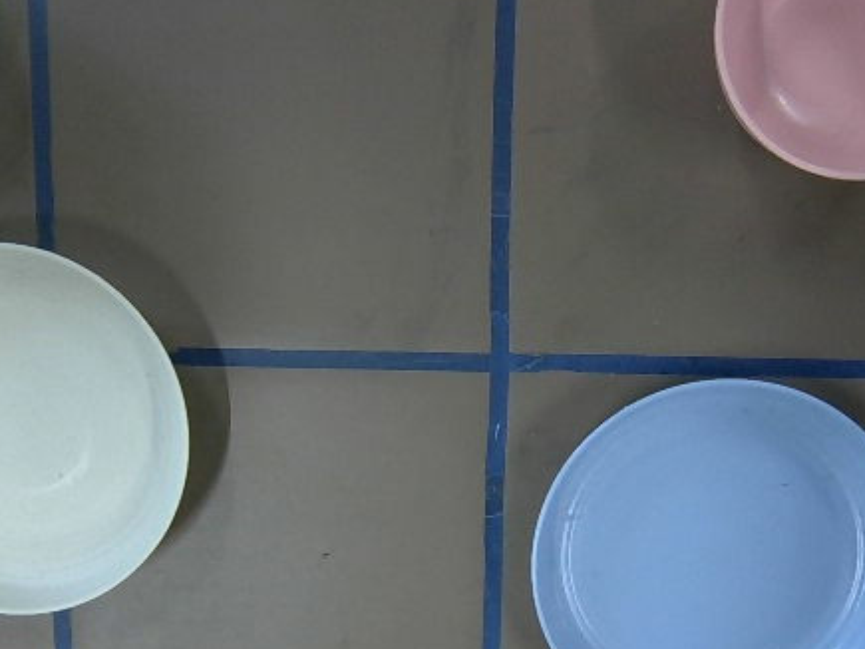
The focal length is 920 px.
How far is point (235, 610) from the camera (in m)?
0.525
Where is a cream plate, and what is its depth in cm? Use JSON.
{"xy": [4, 425], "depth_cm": 50.8}
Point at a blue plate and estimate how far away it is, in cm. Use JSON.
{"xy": [724, 562], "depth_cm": 50.5}
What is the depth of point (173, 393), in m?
0.480
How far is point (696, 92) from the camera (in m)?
0.471
